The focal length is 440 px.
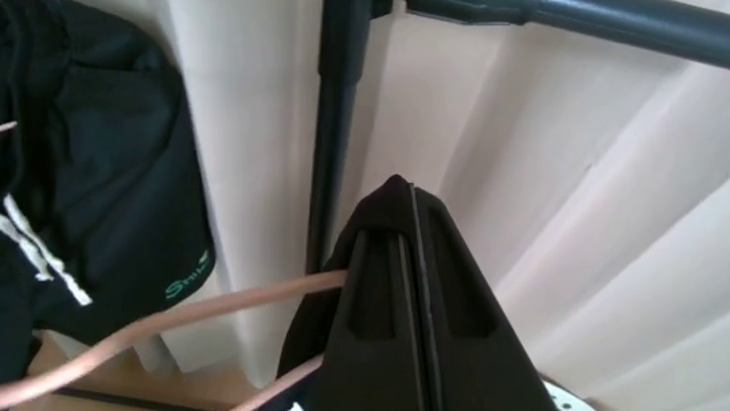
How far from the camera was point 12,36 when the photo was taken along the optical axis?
0.342 meters

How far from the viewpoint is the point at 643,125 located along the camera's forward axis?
44.6cm

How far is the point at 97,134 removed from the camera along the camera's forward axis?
1.352 ft

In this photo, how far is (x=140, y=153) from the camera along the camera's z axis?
1.458 feet

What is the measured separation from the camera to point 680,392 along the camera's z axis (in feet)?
2.865

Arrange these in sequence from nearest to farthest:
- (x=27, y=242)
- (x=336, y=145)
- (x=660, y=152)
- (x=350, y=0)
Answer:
1. (x=350, y=0)
2. (x=336, y=145)
3. (x=27, y=242)
4. (x=660, y=152)

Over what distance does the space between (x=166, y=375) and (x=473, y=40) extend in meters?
1.186

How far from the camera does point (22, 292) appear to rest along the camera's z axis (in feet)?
1.503

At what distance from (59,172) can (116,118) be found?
7.1 cm

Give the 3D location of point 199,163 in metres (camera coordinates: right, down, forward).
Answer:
(-0.203, -0.052, 0.545)

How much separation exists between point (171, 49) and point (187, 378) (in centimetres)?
104.3

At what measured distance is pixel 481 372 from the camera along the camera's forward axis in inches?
3.02

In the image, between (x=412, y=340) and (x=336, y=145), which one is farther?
(x=336, y=145)

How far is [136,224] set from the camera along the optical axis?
51.2cm

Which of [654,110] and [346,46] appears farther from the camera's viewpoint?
[654,110]

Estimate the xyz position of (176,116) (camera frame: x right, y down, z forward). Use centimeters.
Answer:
(-19.2, -9.1, 45.4)

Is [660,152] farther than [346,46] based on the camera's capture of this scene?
Yes

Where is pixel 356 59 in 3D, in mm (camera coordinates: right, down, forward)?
(-4, -70, 214)

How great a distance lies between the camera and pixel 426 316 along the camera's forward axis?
0.285 feet

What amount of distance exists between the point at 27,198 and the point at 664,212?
68.1 cm

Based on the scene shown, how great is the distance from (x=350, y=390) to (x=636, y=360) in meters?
0.945

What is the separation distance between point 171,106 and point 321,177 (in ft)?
0.808

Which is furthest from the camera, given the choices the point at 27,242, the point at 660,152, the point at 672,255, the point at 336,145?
the point at 672,255
